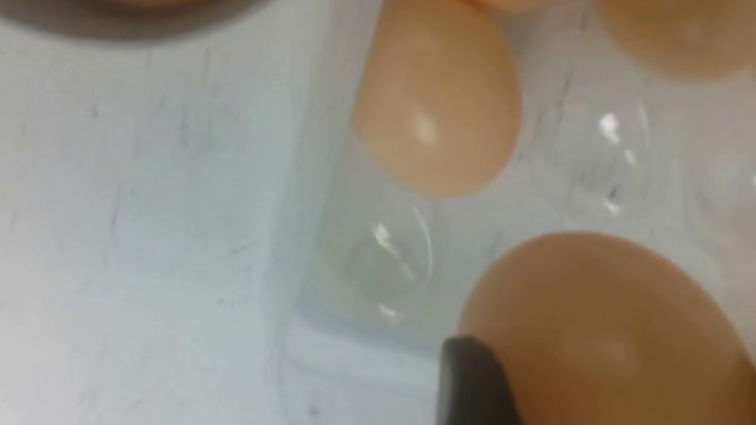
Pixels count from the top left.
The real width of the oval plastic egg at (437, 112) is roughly 4.3 cm.
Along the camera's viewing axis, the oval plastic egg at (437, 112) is 20.8 cm out.
